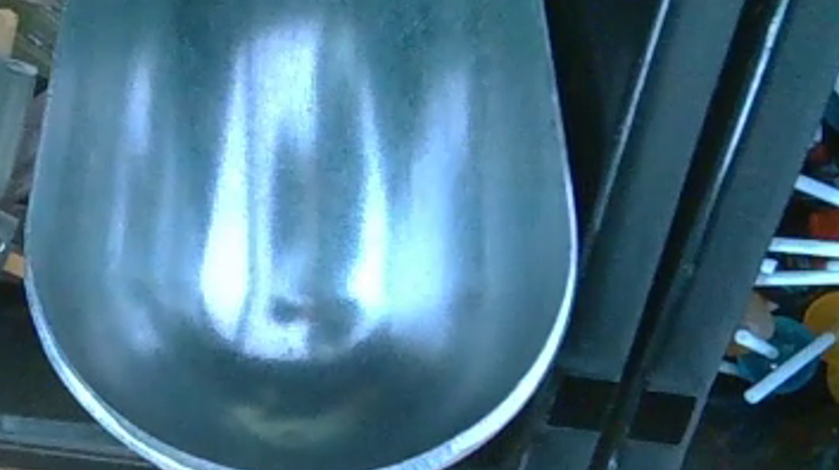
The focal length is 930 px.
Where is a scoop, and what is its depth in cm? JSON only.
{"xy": [305, 224], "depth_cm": 10.8}
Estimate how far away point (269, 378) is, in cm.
10.2
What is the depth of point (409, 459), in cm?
9.0
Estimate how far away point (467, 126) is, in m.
0.108
